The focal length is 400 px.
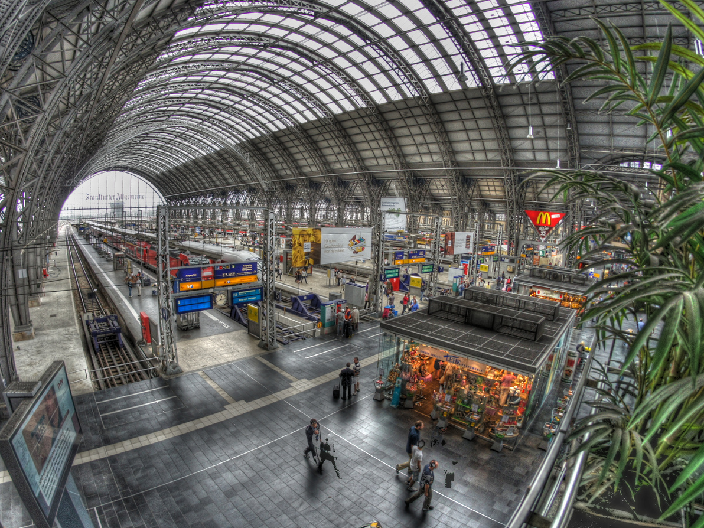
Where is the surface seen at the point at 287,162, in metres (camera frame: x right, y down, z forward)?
(-8.86, -13.71, 54.59)

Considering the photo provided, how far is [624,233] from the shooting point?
2.47 m

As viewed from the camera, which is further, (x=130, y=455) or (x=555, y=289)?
(x=555, y=289)

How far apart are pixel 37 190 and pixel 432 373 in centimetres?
1983

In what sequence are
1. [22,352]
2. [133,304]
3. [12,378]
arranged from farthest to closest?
[133,304] > [22,352] > [12,378]

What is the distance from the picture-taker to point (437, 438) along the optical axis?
38.5 feet

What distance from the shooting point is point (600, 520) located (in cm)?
205

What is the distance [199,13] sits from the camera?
1911 cm

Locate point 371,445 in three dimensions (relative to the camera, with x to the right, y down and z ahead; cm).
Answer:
(54, 517, 1130)

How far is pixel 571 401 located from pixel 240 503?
8271mm

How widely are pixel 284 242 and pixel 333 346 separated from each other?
83.8 feet

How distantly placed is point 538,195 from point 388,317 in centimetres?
2704

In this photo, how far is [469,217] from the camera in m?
44.0

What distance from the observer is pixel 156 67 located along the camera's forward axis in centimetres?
2445

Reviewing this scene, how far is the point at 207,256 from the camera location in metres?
30.7

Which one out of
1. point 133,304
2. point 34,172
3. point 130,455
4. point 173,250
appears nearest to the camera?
point 130,455

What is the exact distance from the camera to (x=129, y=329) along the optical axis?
2236 cm

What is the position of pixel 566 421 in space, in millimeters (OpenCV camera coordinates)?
(1454, 1081, 2756)

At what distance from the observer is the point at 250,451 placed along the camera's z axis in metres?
10.8

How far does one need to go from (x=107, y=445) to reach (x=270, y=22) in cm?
2670

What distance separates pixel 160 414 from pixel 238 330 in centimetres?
954

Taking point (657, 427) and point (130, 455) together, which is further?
point (130, 455)
